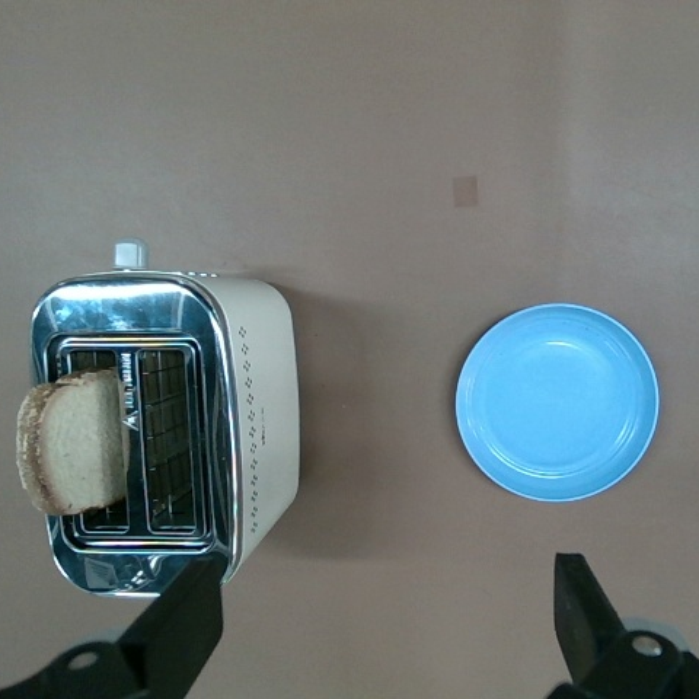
(1) From the wrist camera's view, if the gripper slides right, is it moving away from or toward the toaster @ [255, 421]?
Solution: away from
(2) Which direction in the picture, right or left, would the toaster @ [255, 421] travel if it were pushed directly away from the gripper?
Solution: left
